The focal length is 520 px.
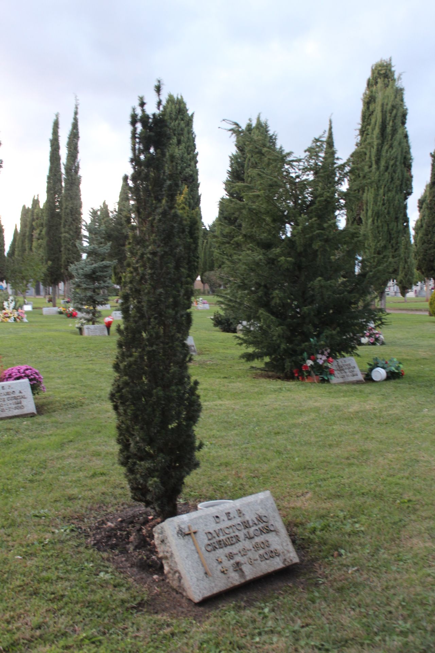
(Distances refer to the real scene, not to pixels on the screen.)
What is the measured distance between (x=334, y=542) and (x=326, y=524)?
0.90 ft

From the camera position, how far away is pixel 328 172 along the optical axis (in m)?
10.4

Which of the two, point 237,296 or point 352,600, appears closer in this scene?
point 352,600

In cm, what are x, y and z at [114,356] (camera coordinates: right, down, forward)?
(-265, 77, 1342)

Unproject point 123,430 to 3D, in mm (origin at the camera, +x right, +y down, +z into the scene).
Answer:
(-709, 789, 3959)

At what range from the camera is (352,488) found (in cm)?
489

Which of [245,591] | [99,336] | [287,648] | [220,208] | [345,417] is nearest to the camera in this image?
[287,648]

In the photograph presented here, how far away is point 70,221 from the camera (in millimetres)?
37156

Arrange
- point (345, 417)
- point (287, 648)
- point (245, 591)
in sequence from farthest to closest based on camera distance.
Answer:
point (345, 417), point (245, 591), point (287, 648)

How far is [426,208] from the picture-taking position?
3155 cm

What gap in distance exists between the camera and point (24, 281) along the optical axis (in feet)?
105

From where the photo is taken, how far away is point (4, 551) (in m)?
3.72

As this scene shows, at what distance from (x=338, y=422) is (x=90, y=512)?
401cm

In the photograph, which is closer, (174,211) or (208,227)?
(174,211)

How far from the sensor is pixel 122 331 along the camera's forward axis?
3922 mm

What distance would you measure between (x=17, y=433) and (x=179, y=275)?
3.96 metres

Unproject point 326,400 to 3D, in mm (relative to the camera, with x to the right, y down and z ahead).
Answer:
(1836, 1248, 8781)

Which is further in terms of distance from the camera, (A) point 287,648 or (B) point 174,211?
(B) point 174,211

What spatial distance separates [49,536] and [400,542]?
262 centimetres

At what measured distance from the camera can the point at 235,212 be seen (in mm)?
11344

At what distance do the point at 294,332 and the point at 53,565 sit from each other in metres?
8.07

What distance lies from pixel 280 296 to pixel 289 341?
3.72ft

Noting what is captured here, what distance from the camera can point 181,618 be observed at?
10.00 feet
